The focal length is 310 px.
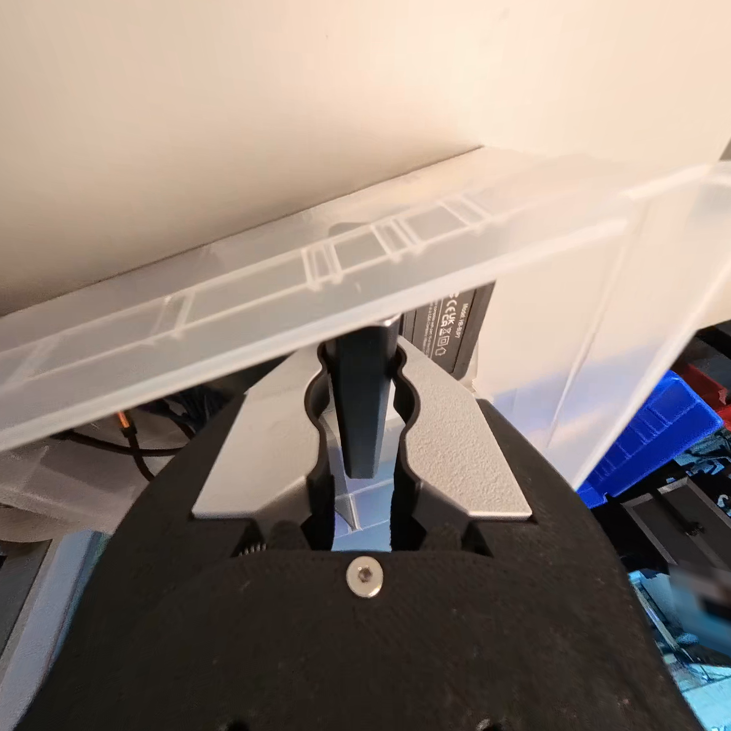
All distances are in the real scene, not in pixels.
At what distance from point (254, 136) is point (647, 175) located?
0.126m

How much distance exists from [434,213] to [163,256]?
123mm

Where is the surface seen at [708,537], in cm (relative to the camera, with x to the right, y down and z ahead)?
(115.1, 57.8, 103.0)

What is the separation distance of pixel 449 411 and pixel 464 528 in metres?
0.035

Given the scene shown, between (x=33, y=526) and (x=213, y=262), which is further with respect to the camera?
(x=33, y=526)

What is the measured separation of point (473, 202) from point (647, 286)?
57 mm

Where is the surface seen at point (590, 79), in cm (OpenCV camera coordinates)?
(9.5, -12.1, 13.0)

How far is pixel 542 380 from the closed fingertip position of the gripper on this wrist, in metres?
0.117

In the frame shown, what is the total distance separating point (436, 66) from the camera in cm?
11.6

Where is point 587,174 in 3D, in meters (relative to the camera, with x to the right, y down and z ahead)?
(0.059, -0.051, 0.082)

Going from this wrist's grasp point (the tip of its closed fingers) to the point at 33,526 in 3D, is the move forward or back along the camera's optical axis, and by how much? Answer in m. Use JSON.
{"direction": "forward", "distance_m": 0.112}

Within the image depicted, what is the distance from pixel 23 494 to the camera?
0.517 ft

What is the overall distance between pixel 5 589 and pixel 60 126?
2.389 meters

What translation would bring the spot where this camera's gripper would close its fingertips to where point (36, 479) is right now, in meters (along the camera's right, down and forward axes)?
(-0.175, 0.074, 0.010)

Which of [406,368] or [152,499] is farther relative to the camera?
[406,368]

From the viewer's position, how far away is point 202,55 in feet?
0.331

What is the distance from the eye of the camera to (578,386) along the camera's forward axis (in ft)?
0.456

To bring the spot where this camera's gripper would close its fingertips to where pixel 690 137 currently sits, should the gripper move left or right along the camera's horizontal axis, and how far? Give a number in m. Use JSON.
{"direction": "right", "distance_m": 0.167}

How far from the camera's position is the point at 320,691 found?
0.040 meters

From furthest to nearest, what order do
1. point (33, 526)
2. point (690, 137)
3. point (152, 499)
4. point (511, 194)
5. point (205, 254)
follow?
point (33, 526), point (690, 137), point (205, 254), point (511, 194), point (152, 499)

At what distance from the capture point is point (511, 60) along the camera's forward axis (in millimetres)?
119

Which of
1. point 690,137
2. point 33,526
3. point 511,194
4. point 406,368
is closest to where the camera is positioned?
point 511,194

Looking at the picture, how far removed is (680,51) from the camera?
12.9cm

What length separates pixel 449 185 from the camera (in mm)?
110

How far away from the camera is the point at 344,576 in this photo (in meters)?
0.051

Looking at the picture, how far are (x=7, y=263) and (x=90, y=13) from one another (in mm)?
100

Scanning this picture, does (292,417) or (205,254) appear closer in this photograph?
(292,417)
